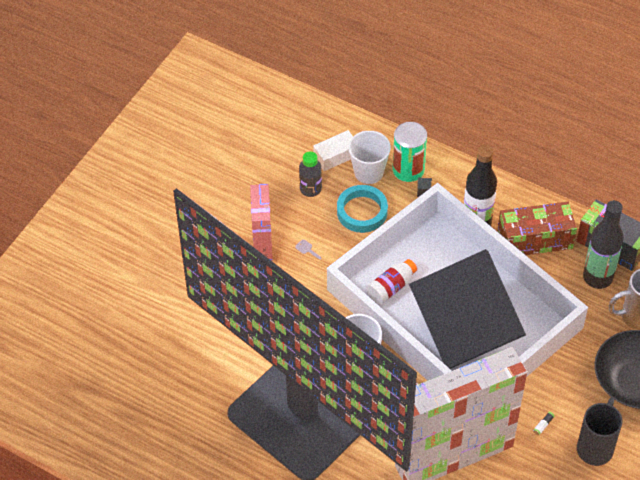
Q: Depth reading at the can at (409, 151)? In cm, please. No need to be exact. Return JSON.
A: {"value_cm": 327}
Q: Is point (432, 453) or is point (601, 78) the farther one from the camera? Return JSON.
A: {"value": "point (601, 78)"}
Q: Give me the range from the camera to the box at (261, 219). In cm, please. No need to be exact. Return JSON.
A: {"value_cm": 309}
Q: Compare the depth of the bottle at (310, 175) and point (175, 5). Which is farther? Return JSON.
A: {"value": "point (175, 5)"}
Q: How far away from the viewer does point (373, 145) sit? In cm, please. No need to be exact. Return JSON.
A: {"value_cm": 335}
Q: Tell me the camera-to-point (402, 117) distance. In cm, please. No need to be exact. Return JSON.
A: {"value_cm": 425}
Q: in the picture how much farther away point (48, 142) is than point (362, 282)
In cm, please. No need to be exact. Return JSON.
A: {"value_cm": 100}
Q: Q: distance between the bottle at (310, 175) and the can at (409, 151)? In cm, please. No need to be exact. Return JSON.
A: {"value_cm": 20}
